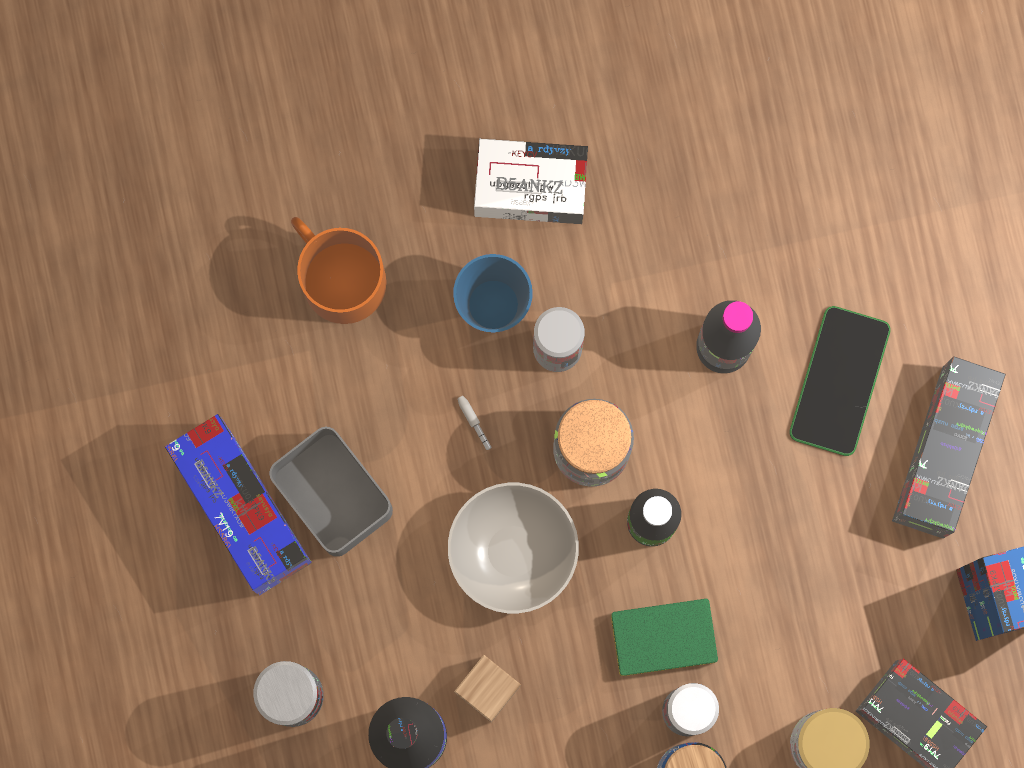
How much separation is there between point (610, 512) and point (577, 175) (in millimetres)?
365

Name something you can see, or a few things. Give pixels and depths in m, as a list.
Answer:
- mug (340, 273): 3.501 m
- bottle (728, 336): 3.314 m

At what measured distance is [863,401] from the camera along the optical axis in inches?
136.99

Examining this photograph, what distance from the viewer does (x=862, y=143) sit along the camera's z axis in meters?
3.522

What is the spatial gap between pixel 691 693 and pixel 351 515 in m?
0.428

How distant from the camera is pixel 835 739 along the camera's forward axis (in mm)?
3335

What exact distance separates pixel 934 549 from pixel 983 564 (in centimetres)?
19.7

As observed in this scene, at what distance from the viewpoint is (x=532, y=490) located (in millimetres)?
3429

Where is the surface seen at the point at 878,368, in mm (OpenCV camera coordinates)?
(397, -17, 3484)

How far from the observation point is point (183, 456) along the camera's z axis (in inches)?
133.32

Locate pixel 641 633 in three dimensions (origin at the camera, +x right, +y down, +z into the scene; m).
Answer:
(0.138, 0.266, 3.433)

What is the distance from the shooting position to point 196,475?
3.384 metres

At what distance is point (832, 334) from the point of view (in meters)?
3.488

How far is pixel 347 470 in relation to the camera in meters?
3.477

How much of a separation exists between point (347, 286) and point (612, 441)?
0.361 metres
